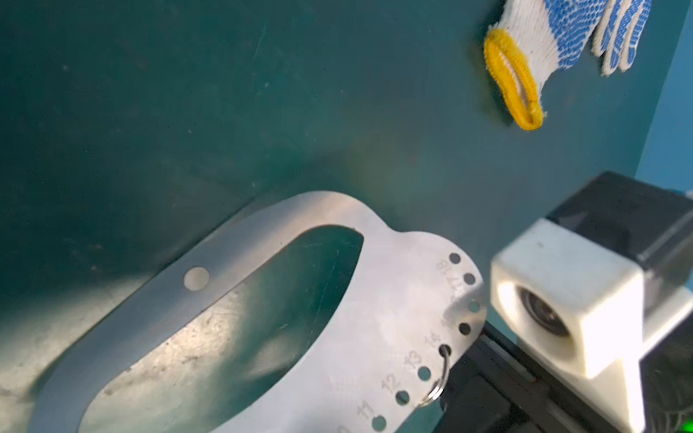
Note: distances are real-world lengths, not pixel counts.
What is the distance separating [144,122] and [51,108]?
0.02 m

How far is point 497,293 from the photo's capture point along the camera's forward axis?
109mm

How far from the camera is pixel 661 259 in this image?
8.9cm

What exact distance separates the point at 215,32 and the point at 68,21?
1.43 inches

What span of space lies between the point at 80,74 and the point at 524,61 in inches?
7.89

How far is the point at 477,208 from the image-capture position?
9.45 inches

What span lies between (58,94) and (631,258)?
147mm

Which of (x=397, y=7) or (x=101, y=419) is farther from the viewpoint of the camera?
(x=397, y=7)

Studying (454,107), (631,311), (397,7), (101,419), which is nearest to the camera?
(631,311)

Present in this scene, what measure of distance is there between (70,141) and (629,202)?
150mm

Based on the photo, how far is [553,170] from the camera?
30.9 centimetres

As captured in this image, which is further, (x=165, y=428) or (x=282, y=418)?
(x=165, y=428)

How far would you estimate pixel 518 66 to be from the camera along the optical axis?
207 mm

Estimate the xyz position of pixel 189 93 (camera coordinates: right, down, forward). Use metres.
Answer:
(-0.047, -0.033, 0.115)

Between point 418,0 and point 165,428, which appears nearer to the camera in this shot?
point 165,428

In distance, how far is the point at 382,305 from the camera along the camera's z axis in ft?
0.43

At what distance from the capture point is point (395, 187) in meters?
0.18

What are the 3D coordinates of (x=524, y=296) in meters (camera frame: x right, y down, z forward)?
(0.051, 0.022, 0.102)

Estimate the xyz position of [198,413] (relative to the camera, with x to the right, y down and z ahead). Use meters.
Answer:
(-0.058, 0.073, 0.135)

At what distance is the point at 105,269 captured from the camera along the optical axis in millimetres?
107

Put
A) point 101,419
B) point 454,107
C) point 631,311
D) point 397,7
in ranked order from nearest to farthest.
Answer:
point 631,311
point 101,419
point 397,7
point 454,107

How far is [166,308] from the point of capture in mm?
117

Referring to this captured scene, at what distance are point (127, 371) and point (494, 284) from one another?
12.0 centimetres
